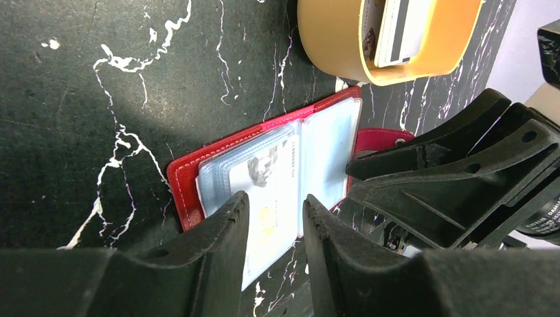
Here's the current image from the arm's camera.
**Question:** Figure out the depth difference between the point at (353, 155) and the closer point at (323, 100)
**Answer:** Depth difference is 0.049m.

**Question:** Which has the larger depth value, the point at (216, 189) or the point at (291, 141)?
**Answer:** That would be the point at (291, 141).

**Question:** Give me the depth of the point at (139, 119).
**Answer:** Close to 0.118m.

